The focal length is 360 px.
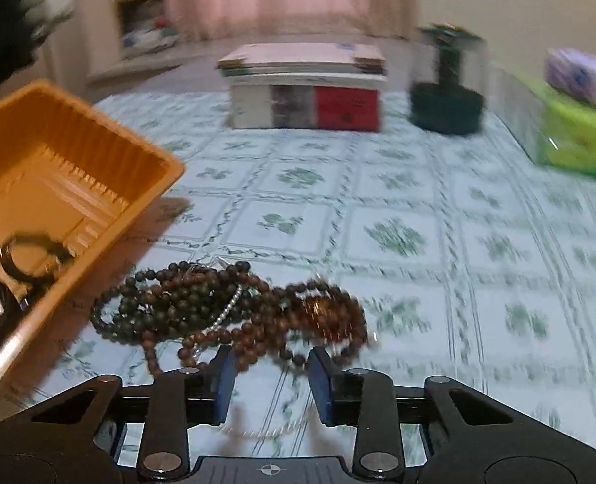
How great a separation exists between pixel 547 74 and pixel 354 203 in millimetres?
449

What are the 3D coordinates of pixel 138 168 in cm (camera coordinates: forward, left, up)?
(32.5, 15.0, 7.2)

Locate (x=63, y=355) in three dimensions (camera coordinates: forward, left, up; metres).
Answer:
(0.206, 0.159, -0.076)

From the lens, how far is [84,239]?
0.29 meters

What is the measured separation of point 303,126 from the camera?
1.715ft

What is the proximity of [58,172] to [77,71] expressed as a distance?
152.1 centimetres

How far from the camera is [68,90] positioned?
138.9cm

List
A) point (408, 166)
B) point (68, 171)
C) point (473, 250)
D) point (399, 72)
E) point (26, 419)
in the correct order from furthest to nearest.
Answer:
point (399, 72)
point (408, 166)
point (68, 171)
point (473, 250)
point (26, 419)

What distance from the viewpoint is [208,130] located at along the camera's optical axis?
1.731 feet

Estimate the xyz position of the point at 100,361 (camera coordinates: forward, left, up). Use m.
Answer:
(0.204, 0.127, -0.076)

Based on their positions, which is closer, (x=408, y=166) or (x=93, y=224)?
(x=93, y=224)

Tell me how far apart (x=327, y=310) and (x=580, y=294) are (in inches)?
8.25

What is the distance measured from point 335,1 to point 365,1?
0.545 ft

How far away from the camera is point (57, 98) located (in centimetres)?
30.0

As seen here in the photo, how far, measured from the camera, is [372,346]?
216 mm

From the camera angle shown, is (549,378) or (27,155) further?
(27,155)

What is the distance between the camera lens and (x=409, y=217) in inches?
12.57

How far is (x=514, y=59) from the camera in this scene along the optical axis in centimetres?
106.3

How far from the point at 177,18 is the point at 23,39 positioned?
1.36 meters

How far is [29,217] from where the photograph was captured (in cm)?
27.4

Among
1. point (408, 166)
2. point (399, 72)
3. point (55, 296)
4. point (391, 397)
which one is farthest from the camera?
point (399, 72)

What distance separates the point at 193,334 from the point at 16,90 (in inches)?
61.88
